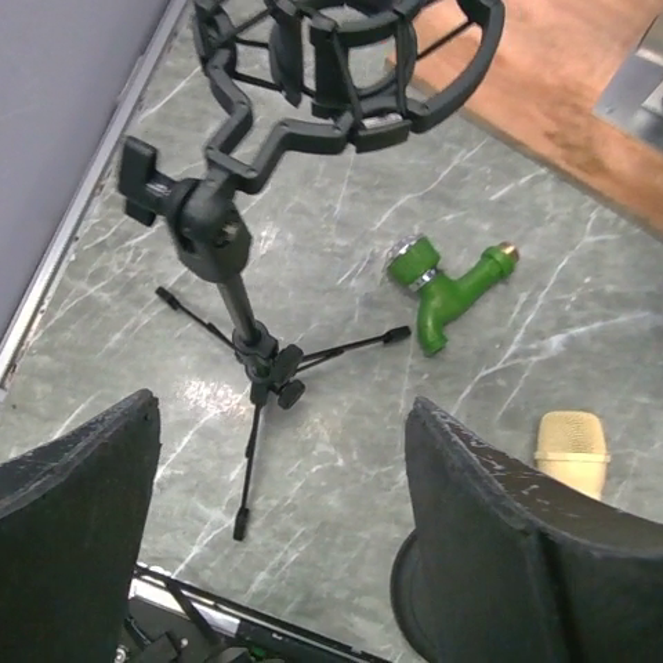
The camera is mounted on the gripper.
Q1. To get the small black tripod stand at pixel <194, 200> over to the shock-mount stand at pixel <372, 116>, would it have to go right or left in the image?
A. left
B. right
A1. B. right

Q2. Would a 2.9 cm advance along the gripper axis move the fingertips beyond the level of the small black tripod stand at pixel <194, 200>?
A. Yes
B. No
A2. B. No

